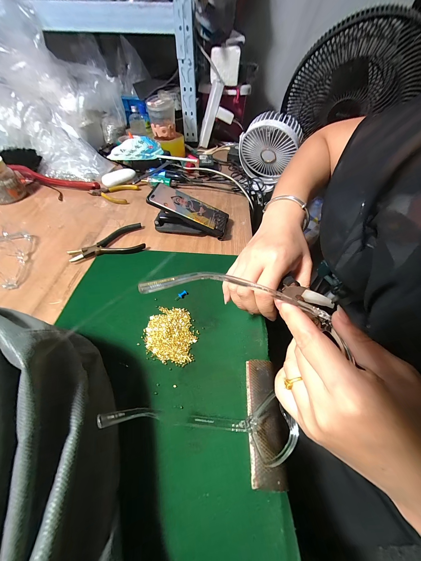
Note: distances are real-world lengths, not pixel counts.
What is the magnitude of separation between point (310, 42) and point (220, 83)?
2.238ft

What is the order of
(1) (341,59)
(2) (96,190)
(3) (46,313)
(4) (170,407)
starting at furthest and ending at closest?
(1) (341,59) → (2) (96,190) → (3) (46,313) → (4) (170,407)

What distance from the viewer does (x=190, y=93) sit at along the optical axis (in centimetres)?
62.4

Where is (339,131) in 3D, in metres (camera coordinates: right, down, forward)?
(0.179, -0.208, 0.271)

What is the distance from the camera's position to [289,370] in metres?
0.149

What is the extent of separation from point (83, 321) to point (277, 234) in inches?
11.57

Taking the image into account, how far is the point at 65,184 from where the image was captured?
52.0cm

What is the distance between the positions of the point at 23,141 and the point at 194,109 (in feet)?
1.722

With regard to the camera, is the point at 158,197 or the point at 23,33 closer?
the point at 158,197

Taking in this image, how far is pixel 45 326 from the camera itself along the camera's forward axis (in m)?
0.186

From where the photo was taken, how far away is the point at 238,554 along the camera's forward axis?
0.165m

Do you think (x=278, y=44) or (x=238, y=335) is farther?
(x=278, y=44)

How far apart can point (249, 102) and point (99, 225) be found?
837 millimetres

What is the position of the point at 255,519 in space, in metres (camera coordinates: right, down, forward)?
(0.040, 0.217, 0.176)

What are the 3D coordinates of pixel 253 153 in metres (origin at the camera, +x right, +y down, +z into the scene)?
(0.107, -0.320, 0.489)

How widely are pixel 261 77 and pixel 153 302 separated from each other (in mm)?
1038

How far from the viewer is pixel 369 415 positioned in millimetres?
96

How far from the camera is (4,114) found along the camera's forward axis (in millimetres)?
533

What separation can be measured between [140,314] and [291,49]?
4.206 ft

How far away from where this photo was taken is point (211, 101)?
0.644m

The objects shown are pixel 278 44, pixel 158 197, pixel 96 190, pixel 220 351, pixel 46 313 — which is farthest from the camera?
pixel 278 44

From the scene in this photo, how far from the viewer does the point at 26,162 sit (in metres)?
0.568

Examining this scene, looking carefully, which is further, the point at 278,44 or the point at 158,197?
the point at 278,44
